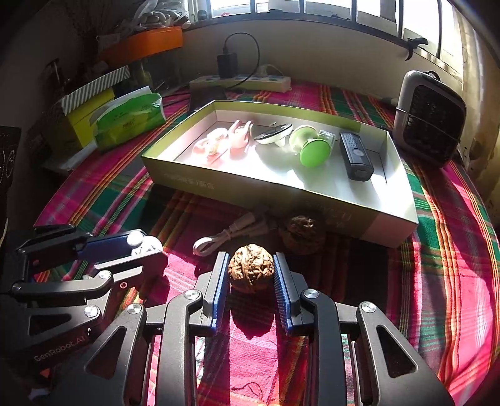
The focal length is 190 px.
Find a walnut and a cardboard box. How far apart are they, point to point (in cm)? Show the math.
Walnut: pixel (250, 271), depth ~ 10.3 cm
Cardboard box: pixel (375, 210), depth ~ 10.4 cm
Offset across the image ~ 8.7 cm
Depth offset = 10.4 - 10.3 = 0.1 cm
Total distance = sqrt(offset across the image**2 + depth offset**2) = sqrt(8.7**2 + 0.1**2) = 8.7 cm
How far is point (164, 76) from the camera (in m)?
0.445
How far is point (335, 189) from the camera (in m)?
0.166
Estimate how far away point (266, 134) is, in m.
0.205
